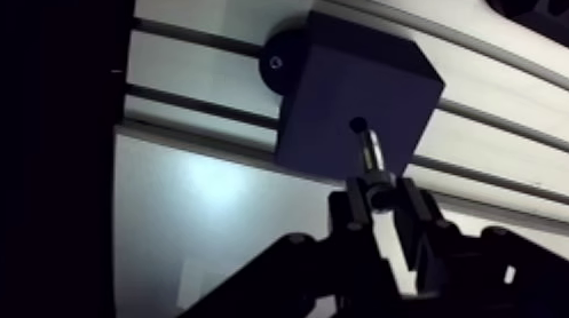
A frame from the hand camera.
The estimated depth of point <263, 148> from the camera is 0.33 m.
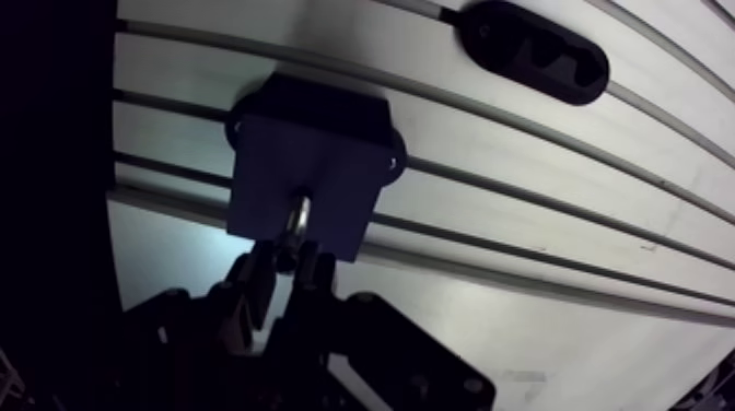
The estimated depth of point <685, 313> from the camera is 0.38 m.
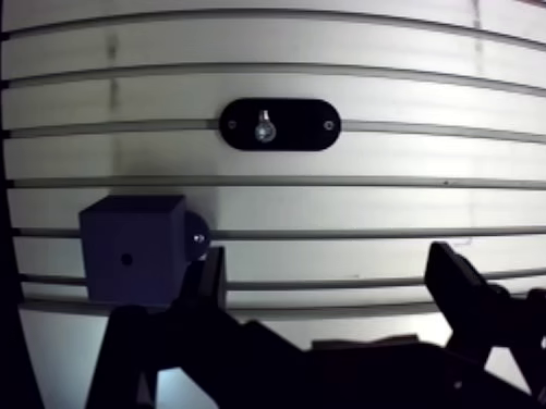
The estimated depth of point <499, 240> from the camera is 0.40 m.
